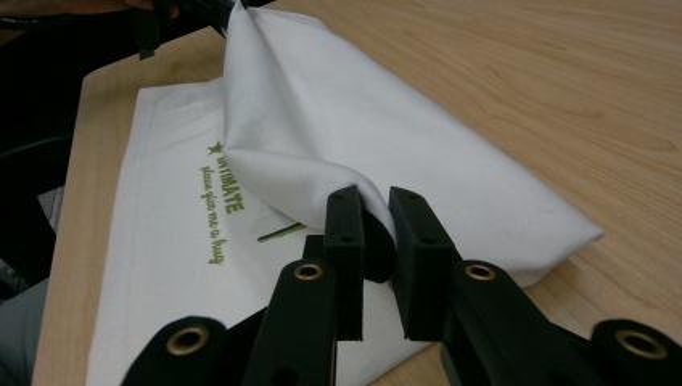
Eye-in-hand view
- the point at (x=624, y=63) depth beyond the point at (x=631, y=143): 2.2 inches
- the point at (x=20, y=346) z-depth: 13.2 inches
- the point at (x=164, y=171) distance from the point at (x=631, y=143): 12.3 inches
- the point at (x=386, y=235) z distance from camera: 3.7 inches
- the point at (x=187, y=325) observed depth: 2.3 inches
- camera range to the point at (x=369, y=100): 9.0 inches
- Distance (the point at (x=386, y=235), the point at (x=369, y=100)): 6.0 inches
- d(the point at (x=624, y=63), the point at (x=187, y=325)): 12.9 inches
